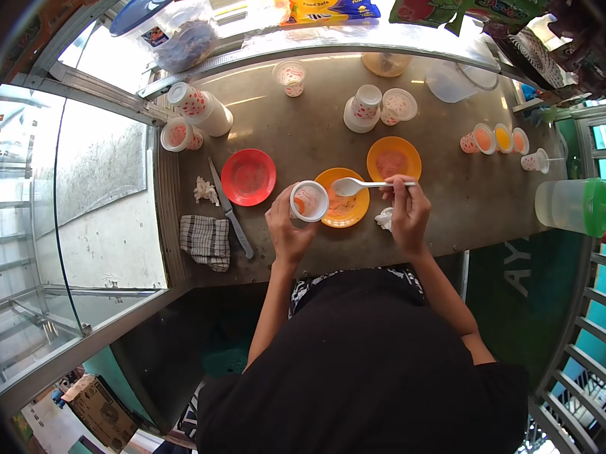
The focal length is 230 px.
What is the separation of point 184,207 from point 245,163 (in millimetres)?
185

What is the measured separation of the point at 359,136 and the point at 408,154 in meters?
0.118

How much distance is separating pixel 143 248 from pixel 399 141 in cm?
60.9

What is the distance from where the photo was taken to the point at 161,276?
41.8cm

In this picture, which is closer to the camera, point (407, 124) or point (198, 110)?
point (198, 110)

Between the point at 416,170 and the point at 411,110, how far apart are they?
13.5 cm

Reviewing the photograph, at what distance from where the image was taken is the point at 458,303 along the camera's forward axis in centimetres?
29.7

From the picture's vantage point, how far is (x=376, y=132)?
475 millimetres

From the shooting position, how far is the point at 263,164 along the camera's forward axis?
487 mm

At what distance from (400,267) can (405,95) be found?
0.387 m

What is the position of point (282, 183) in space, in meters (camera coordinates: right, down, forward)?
(-0.045, -0.093, 0.489)

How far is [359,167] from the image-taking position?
1.577ft

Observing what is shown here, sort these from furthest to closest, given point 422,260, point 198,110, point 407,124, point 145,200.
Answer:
point 407,124 → point 145,200 → point 198,110 → point 422,260

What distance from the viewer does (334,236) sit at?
51.0 centimetres

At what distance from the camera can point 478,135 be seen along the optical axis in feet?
1.323

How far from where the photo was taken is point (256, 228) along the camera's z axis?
0.509 metres

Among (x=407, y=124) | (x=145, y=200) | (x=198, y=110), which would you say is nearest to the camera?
(x=198, y=110)

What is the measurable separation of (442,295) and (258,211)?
1.305ft

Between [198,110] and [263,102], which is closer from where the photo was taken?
[198,110]

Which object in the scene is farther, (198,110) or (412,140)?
(412,140)

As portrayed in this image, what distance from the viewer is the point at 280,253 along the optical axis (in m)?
0.409

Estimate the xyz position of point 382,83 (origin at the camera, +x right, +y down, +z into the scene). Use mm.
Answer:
(188, -351, 466)

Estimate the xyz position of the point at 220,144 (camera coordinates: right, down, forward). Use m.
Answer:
(-0.193, -0.194, 0.498)
